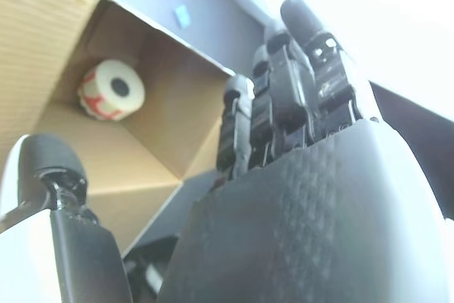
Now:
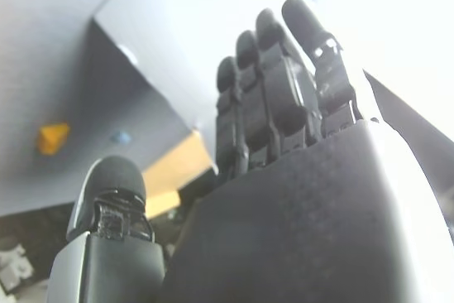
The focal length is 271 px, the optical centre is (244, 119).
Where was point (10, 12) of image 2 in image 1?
out of view
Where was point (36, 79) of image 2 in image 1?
out of view
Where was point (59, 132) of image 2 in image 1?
out of view
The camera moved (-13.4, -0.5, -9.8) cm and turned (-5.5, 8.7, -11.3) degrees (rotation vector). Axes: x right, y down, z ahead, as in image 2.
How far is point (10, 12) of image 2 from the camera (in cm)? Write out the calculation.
Same point in image 1: out of view, so can't triangulate
Depth by eye ≈ 22.6 cm
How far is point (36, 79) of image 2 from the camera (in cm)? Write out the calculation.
Same point in image 1: out of view, so can't triangulate
Depth by eye ≈ 29.0 cm
